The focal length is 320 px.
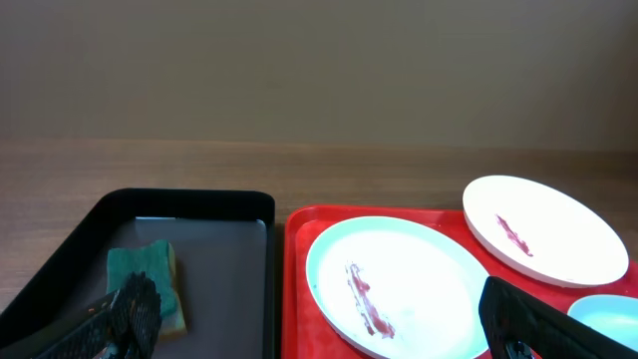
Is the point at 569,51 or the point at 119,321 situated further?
the point at 569,51

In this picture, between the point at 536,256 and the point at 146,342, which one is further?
the point at 536,256

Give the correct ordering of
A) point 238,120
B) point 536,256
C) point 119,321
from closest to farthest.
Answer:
1. point 119,321
2. point 536,256
3. point 238,120

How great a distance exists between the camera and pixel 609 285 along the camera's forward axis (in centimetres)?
35.7

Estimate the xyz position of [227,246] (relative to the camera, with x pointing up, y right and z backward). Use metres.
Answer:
(-0.072, -0.099, -0.348)

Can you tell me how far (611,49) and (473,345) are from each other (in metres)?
0.700

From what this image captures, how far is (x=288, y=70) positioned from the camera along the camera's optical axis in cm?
54.9

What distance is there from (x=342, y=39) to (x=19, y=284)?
0.514m

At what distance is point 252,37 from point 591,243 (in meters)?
0.554

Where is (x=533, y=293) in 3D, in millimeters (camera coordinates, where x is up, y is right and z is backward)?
(-118, 223, -334)

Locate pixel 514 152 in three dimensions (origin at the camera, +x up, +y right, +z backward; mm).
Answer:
(61, 423, -697)

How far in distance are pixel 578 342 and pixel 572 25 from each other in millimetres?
750

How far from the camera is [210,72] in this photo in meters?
0.531

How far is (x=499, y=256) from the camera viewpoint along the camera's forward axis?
14.29 inches

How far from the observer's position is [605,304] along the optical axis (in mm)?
313

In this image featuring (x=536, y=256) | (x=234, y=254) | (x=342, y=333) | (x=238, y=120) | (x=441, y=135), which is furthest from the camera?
(x=441, y=135)

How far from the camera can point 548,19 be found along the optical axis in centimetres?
58.1

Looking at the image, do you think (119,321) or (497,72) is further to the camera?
(497,72)

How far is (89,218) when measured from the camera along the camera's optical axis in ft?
1.029

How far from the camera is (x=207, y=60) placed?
52.0cm

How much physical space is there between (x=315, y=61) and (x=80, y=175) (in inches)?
15.51

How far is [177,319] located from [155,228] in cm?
14.2

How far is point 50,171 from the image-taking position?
0.450 metres
